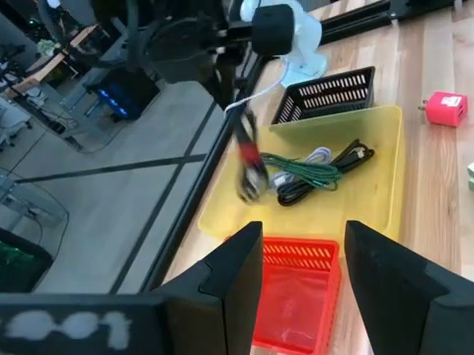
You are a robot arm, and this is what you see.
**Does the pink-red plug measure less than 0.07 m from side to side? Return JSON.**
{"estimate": true}

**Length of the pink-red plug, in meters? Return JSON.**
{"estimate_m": 0.054}

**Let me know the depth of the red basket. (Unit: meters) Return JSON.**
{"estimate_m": 0.382}

